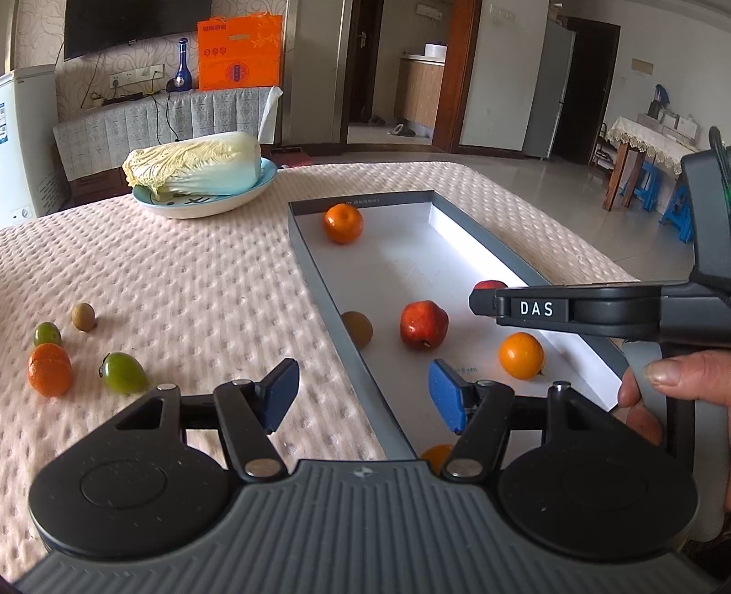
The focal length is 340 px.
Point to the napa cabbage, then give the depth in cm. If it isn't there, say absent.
(x=197, y=169), 37 cm
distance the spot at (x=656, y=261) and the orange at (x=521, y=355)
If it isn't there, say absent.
around 232 cm
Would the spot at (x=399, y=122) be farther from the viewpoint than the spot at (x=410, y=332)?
yes
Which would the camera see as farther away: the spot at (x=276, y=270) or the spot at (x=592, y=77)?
the spot at (x=592, y=77)
